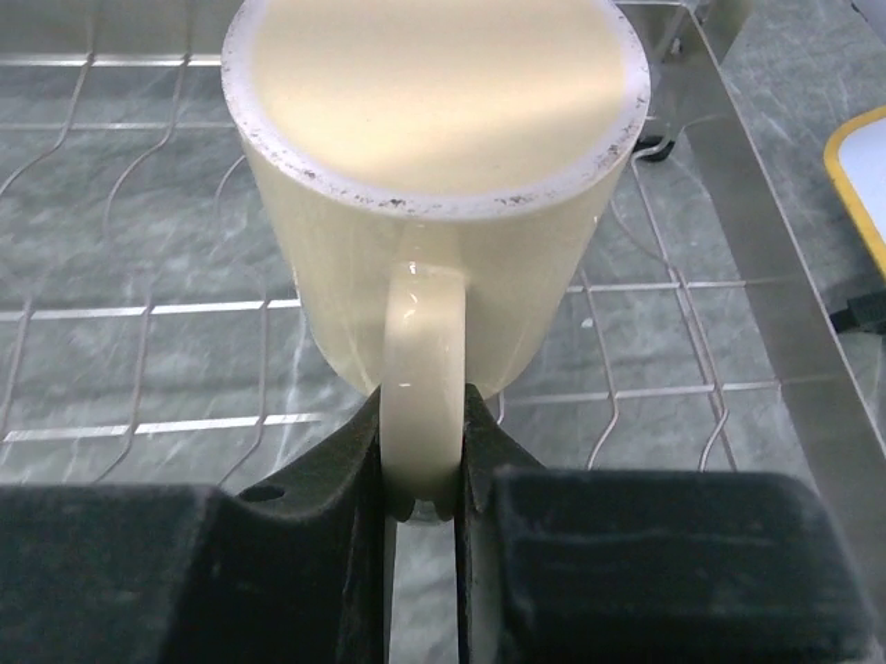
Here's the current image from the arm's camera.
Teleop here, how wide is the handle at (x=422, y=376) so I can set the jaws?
Around 0.6 inches.
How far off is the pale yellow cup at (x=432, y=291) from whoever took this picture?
Around 3.8 inches.
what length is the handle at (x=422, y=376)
Around 1.7 inches.
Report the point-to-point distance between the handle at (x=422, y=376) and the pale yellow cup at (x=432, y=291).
Around 0.6 inches.
